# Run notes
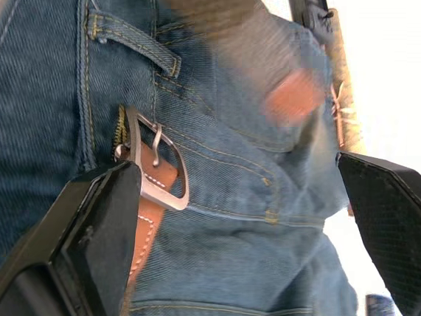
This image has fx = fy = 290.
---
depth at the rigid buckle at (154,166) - 12.0 cm.
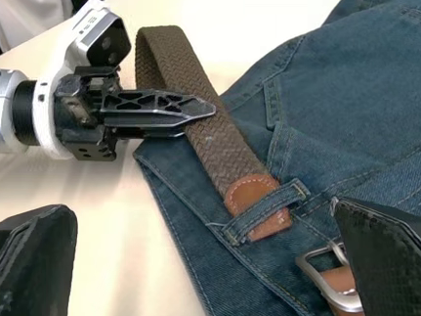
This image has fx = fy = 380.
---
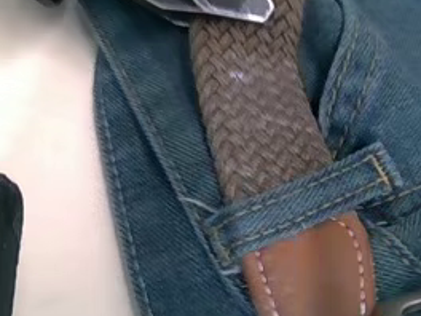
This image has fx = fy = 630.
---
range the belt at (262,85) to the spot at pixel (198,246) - 4.6 cm.
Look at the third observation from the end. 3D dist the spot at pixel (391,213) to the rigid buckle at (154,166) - 8.5 cm.
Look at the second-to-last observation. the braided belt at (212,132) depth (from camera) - 24.8 cm.
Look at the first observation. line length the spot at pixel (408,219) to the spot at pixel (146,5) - 15.4 cm.
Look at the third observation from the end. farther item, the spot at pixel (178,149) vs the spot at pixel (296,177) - The spot at pixel (296,177).
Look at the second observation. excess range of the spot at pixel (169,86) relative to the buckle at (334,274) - 9.7 cm.
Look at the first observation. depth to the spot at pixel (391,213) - 7.1 cm.
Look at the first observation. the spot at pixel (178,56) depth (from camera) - 16.3 cm.
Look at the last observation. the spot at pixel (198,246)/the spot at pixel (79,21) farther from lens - The spot at pixel (79,21).
